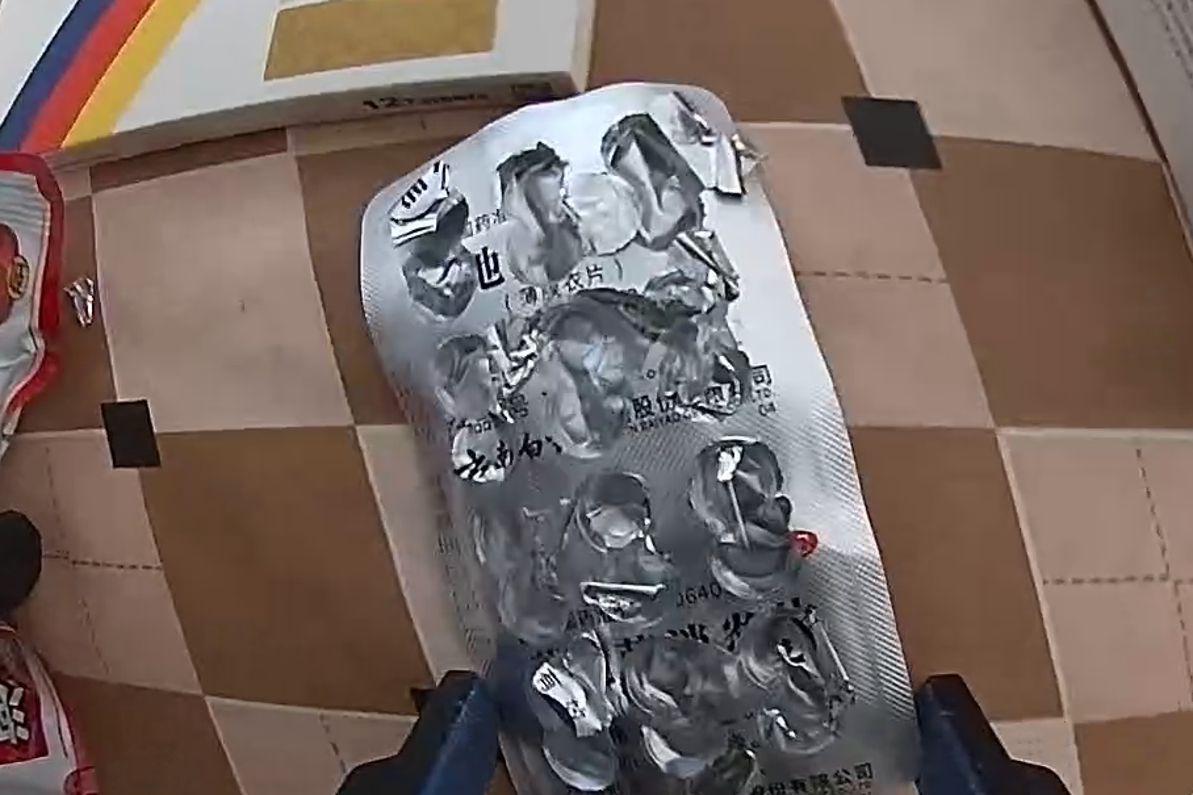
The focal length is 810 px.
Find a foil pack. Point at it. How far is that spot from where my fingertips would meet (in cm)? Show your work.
Where the fingertips would meet: pixel (708, 704), depth: about 12.9 cm
Foil pack: pixel (586, 319), depth: about 10.4 cm
Forward = object depth - fingertip depth = 10.4 - 12.9 = -2.5 cm
Right of the fingertips: about -1.6 cm
Down from the fingertips: about -5.7 cm
Straight-line distance = sqrt(forward^2 + right^2 + down^2) = sqrt((-2.5)^2 + (-1.6)^2 + (-5.7)^2) = 6.4 cm
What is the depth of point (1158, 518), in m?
0.113
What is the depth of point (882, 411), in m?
0.113
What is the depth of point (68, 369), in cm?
11.5
